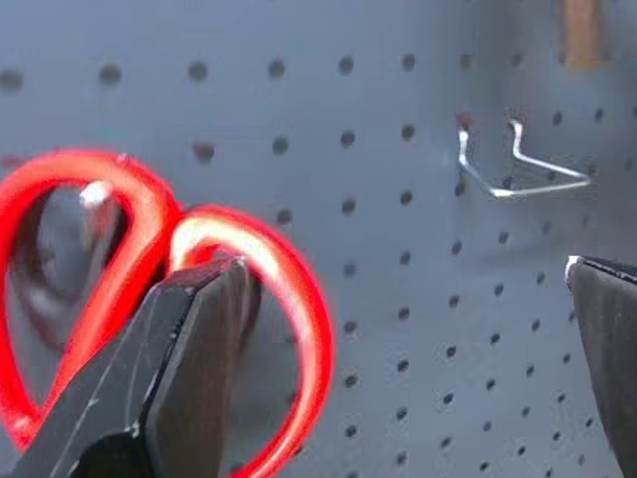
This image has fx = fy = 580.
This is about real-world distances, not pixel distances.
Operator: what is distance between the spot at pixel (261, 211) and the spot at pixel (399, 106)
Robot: ~0.064m
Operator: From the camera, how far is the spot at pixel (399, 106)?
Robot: ~0.213m
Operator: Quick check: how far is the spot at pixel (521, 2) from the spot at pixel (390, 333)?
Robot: ~0.141m
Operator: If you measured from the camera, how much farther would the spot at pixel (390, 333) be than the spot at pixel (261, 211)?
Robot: ~0.033m
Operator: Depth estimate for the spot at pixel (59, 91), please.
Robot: ~0.175m
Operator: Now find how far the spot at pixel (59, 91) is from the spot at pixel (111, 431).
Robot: ~0.140m
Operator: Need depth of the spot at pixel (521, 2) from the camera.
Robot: ~0.218m
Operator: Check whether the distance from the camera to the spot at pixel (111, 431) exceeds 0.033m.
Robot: Yes
